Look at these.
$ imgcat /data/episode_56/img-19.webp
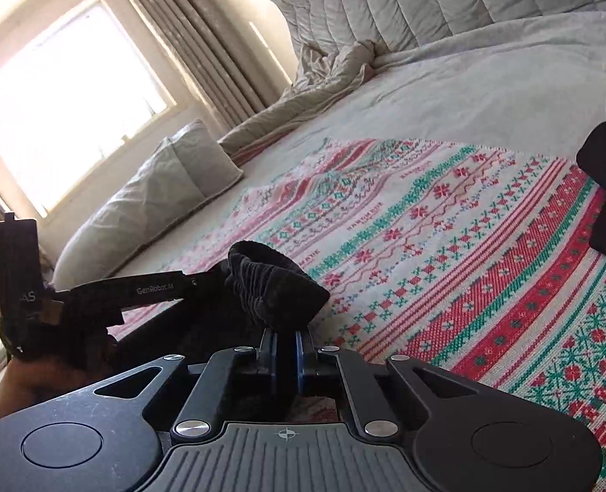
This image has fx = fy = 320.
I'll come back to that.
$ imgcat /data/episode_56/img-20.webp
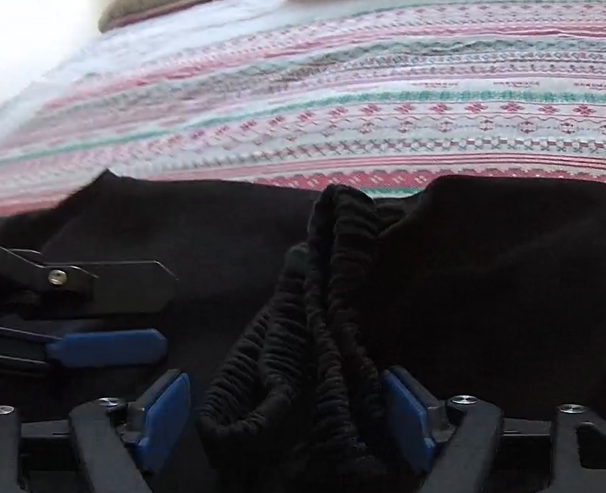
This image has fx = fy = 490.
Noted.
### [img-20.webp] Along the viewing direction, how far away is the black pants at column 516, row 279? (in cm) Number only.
15.7

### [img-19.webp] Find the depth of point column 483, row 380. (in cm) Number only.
10.0

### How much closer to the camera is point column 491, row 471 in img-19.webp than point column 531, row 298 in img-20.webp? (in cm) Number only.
11.6

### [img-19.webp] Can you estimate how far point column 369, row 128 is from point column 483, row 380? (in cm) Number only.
42.2

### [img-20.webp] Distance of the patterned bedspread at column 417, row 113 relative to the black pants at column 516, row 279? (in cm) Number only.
21.8

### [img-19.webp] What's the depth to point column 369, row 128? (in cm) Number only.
45.4

